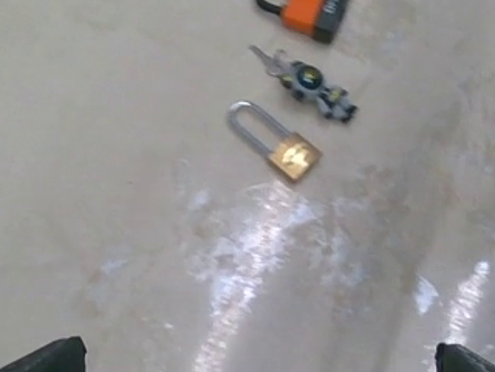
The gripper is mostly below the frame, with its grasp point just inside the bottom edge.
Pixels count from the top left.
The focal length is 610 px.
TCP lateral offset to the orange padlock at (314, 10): 28 millimeters right
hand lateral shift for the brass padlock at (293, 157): 11 millimeters right
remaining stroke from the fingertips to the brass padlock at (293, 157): 257 millimeters
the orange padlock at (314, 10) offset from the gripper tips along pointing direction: 361 millimeters
